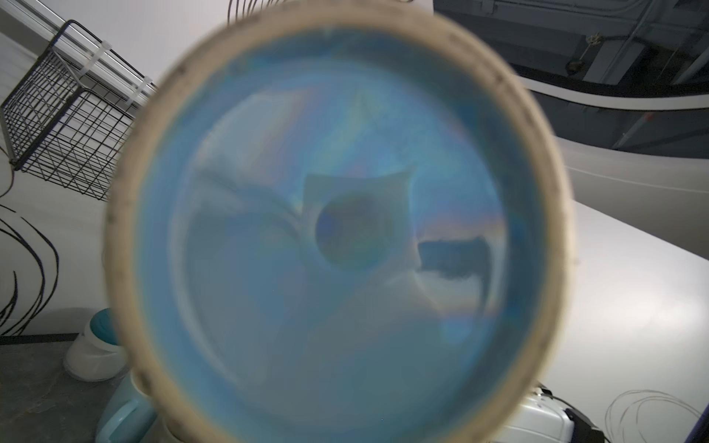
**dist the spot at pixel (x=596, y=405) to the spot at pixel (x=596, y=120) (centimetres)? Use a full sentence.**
The segment joining the spot at pixel (x=596, y=405) and the spot at pixel (x=596, y=120) has a length of 200.3 cm.

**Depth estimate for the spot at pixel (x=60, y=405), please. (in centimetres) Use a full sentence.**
From the viewpoint of this photo, the spot at pixel (x=60, y=405) is 35.9 cm away.

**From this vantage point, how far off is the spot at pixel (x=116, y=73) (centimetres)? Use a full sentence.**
The distance from the camera to the spot at pixel (x=116, y=73) comes out to 32.3 cm.

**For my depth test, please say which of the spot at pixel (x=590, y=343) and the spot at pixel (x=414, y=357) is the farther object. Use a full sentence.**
Between the spot at pixel (x=590, y=343) and the spot at pixel (x=414, y=357), the one lying at greater depth is the spot at pixel (x=590, y=343).

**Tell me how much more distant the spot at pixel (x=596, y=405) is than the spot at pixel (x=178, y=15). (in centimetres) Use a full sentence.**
The range offset of the spot at pixel (x=596, y=405) beyond the spot at pixel (x=178, y=15) is 24.0 cm.

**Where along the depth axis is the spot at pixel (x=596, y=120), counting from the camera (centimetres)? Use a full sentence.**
The z-distance from the camera to the spot at pixel (x=596, y=120) is 178.4 cm.

